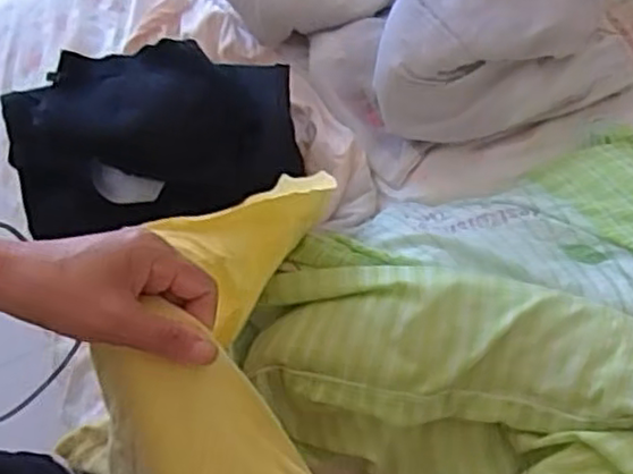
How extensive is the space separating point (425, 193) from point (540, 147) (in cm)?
15.9

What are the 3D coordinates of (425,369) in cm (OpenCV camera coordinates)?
(9.4, 11.3, 64.5)

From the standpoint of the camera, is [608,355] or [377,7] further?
[377,7]

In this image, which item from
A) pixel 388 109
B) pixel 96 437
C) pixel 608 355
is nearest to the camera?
pixel 608 355

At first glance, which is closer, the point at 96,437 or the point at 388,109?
the point at 96,437

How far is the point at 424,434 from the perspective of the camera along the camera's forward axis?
2.297 feet

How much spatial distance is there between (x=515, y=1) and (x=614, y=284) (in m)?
0.340

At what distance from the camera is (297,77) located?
36.65 inches

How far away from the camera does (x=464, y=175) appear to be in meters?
0.885

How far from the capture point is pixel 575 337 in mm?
637

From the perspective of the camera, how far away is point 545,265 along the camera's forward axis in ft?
2.361

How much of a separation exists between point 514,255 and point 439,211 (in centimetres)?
10.8

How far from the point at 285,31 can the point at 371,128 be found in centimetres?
17.4

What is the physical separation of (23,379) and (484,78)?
1.936ft

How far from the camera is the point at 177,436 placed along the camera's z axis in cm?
40.6

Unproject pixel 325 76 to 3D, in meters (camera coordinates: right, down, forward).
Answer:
(0.011, -0.197, 0.909)

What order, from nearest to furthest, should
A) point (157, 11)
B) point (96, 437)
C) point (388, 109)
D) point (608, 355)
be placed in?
point (608, 355), point (96, 437), point (388, 109), point (157, 11)

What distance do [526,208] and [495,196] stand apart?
4.0 cm

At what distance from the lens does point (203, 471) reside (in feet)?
1.317

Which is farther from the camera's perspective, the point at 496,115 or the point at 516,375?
the point at 496,115

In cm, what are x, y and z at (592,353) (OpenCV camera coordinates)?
(23.6, 9.9, 63.0)

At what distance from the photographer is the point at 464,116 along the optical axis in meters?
0.858

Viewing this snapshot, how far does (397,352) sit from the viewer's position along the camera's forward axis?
64.9 cm
